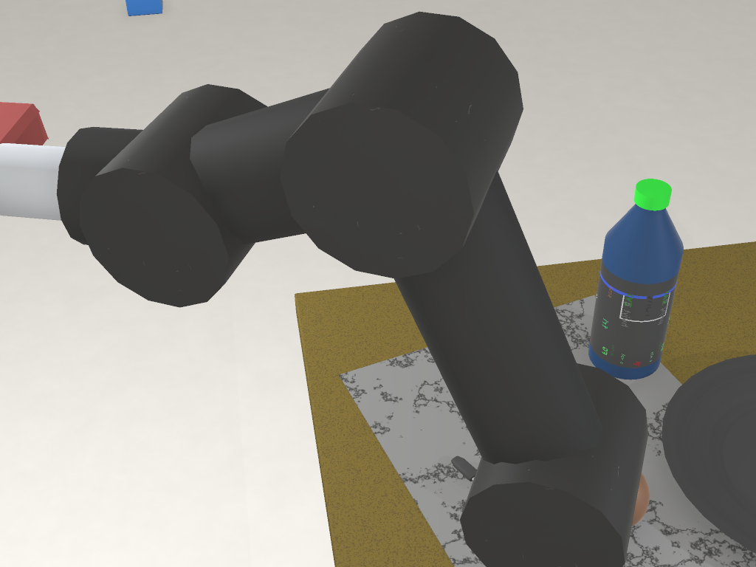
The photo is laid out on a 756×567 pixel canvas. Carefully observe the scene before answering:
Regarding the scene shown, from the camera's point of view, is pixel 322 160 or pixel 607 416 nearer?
pixel 322 160

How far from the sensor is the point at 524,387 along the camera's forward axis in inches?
21.18

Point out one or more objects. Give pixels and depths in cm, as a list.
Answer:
- bottle (636, 286): 89.0 cm

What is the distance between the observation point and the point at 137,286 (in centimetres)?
59.9

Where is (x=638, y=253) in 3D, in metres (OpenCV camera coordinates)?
(0.224, -0.026, 0.875)

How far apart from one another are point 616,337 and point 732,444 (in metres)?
0.136

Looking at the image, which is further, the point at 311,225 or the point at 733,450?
the point at 733,450

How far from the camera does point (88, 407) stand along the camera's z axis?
7.376 feet

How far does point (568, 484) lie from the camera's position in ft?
1.795

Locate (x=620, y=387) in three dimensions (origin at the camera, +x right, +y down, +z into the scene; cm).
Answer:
(14.7, 6.3, 61.5)

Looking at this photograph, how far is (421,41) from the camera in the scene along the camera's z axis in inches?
19.29

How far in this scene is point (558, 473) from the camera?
1.816 feet

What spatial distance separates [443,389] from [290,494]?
1165 mm

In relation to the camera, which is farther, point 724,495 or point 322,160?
point 724,495

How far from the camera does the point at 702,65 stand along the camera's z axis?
351.4cm

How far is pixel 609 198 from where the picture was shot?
2.868 metres

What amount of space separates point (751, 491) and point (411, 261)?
0.499 m

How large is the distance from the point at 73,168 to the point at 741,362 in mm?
641
